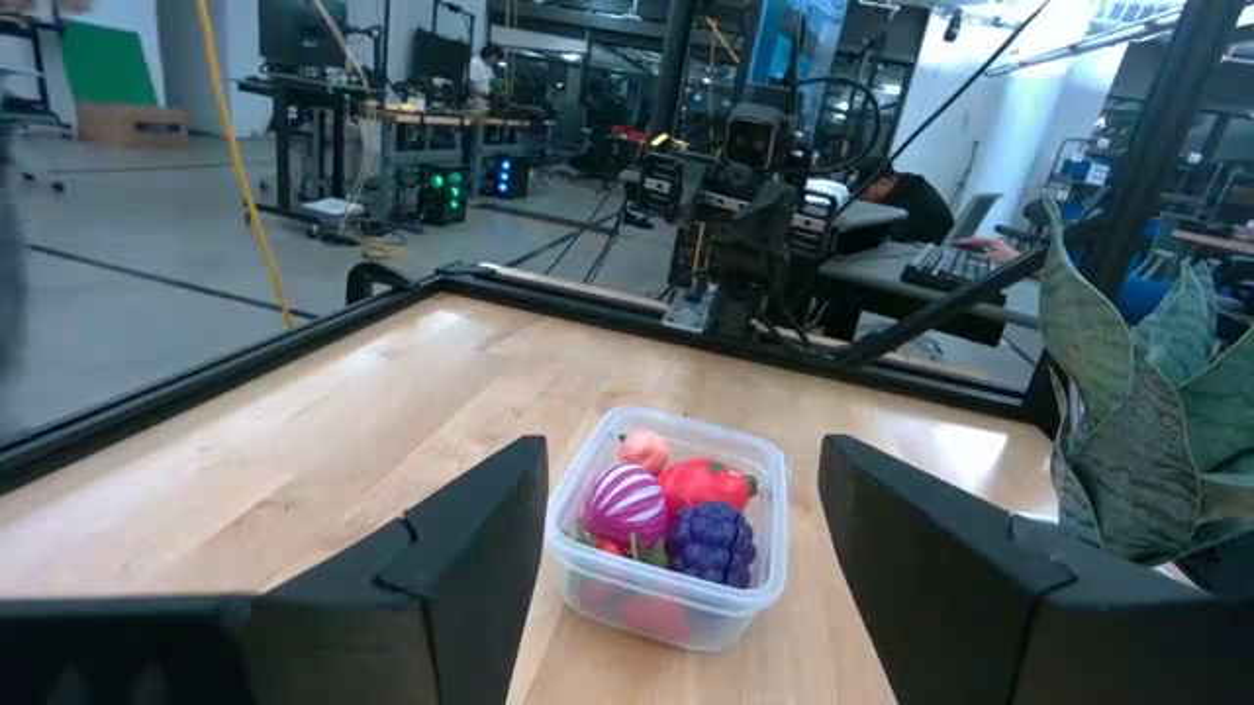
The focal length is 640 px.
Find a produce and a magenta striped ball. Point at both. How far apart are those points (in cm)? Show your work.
Produce: pixel (712, 551), depth ≈ 33.9 cm
Magenta striped ball: pixel (624, 508), depth ≈ 34.9 cm
Gap in the image plane ≈ 5.2 cm
Depth gap = 34.9 − 33.9 = 1.0 cm
Distance = √(gap in the image plane² + depth gap²) = √(5.2² + 1.0²) = 5.3 cm
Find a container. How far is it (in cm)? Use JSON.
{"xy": [655, 604], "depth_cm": 30.2}
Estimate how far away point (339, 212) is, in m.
3.852
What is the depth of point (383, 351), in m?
0.596
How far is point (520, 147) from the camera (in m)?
4.565
